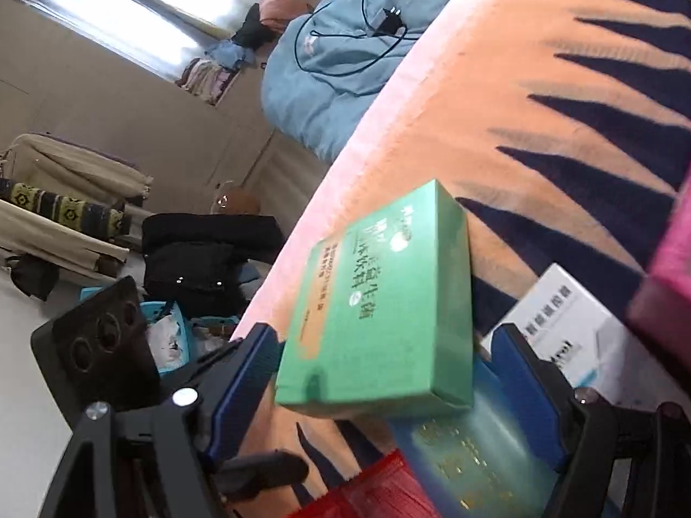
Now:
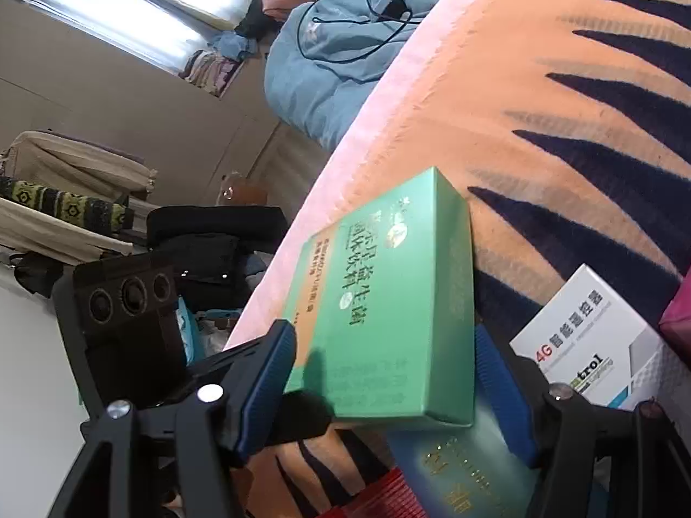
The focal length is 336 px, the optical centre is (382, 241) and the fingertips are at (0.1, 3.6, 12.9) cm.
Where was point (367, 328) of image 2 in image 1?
[376, 321]
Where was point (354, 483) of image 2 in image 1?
[350, 468]
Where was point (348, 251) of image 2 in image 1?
[356, 255]
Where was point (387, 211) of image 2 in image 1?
[392, 219]
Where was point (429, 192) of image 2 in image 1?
[431, 202]
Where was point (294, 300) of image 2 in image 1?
[305, 300]
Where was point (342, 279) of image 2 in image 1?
[351, 280]
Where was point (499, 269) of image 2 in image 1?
[483, 270]
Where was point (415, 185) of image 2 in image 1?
[418, 195]
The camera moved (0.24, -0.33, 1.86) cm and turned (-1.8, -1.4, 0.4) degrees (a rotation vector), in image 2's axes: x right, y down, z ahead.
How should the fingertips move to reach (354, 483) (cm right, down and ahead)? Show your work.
Match in image 1: (350, 468)
Lens distortion: too large to triangulate
Estimated depth ≈ 15.2 cm
Right of the camera ≈ -1.5 cm
Down from the camera ≈ 13.6 cm
Offset = (right, down, depth) − fingertips = (-1.5, 13.6, 15.2) − (0.1, 3.6, 12.9) = (-1.6, 10.0, 2.3) cm
Between the fingers? no
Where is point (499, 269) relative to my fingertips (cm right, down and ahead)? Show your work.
Match in image 1: (483, 270)
Lens distortion: small
With the camera's turn undone = (483, 270) rotated by (1.8, 1.4, -0.4) degrees = (492, 259)
Parallax in y = 259 − 269 = -10 px
Pixels from centre = 259 − 241 = 18 px
Depth = (focal length × move down − pixels from centre × move ahead) / parallax = (336 × (-0.33) − 18 × 1.86) / (-10) = (-110.88 − 33.48) / (-10) = -144.36 / (-10) = 14.4 cm
Right of the camera ≈ 5.3 cm
Down from the camera ≈ 1.3 cm
Offset = (right, down, depth) − fingertips = (5.3, 1.3, 14.4) − (0.1, 3.6, 12.9) = (5.2, -2.3, 1.5) cm
Between the fingers? no
